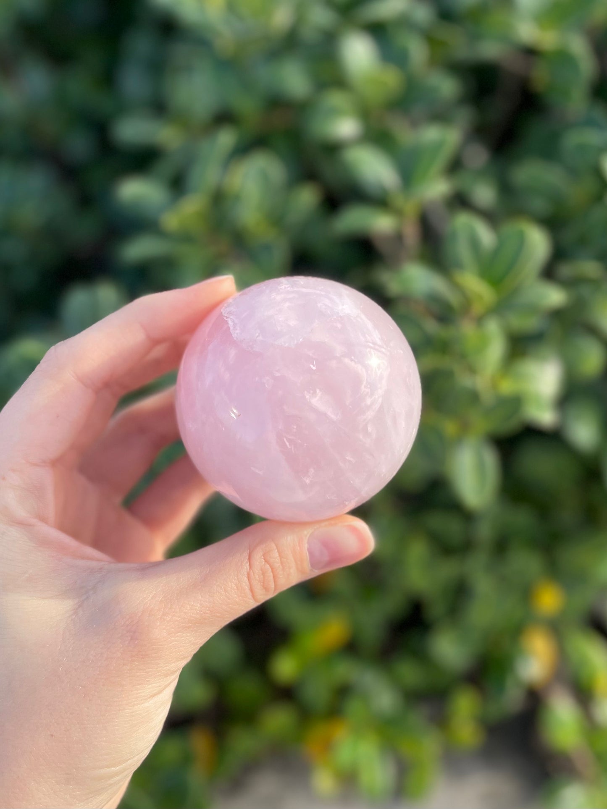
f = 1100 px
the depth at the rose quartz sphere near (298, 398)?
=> Around 27.4 cm.
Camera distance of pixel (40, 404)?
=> Around 30.3 cm.
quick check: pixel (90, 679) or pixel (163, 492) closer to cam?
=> Pixel (90, 679).
